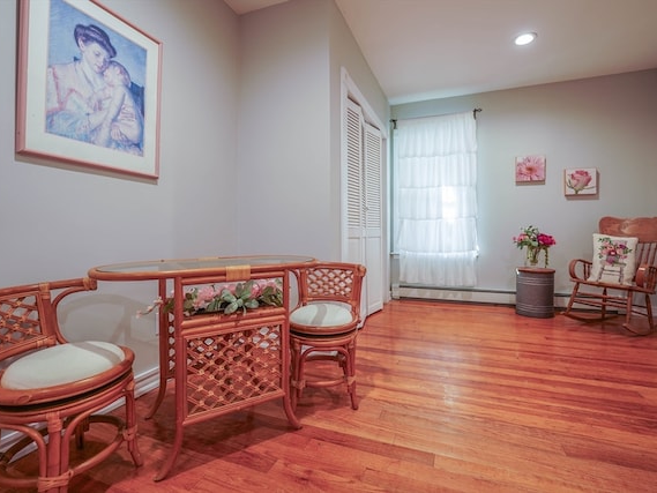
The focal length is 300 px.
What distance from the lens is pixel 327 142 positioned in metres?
2.10

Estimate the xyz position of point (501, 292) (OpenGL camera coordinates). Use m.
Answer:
(2.20, -0.59, -3.70)

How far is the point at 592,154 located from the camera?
3343mm

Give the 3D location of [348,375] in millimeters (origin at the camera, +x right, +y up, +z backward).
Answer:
(102, -663, -1515)

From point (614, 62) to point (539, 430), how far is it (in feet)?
12.6

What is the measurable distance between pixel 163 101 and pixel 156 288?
3.68ft

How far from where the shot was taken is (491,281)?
3.75m

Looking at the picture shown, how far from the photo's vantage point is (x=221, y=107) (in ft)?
7.21

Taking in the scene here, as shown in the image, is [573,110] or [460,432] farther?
[573,110]

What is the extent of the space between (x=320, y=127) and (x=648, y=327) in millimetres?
3532

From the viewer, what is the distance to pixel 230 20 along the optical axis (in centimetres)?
228

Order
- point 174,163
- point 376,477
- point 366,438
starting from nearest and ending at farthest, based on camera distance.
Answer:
point 376,477, point 366,438, point 174,163

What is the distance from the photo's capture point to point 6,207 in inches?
46.2

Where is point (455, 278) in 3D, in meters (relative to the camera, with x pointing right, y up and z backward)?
(1.64, -0.42, -3.79)

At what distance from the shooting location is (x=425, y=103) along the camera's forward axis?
13.0ft

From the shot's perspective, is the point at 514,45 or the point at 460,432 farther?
the point at 514,45

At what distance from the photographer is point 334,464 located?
1133mm

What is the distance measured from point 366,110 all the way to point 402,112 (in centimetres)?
132

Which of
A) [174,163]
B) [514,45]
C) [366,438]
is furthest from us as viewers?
[514,45]

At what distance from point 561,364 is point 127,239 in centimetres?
284

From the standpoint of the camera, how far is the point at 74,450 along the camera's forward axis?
1.24m

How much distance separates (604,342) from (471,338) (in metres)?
1.06
